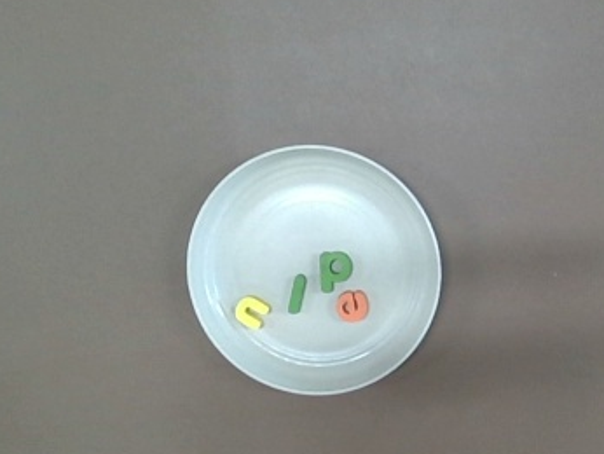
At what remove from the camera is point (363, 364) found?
1.773 ft

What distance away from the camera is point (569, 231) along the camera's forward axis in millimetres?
513

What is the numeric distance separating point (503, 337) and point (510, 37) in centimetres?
23.7

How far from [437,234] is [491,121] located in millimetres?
98

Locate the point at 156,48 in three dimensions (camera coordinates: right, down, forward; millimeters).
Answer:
(-111, -138, 559)

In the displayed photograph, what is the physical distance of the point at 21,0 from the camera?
1.884ft

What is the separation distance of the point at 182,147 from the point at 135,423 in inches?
9.48

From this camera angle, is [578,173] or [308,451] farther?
[308,451]

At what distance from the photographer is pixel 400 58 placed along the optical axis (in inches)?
20.62

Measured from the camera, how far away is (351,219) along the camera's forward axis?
1.777 feet

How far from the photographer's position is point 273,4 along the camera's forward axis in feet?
1.76

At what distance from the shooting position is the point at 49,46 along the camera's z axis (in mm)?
575

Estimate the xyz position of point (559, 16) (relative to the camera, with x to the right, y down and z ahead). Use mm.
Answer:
(194, -160, 498)

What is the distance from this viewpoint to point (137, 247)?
1.907 ft

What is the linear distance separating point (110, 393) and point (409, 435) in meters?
0.26

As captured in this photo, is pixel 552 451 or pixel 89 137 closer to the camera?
pixel 552 451

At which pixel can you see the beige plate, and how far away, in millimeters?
(309, 212), 547 millimeters
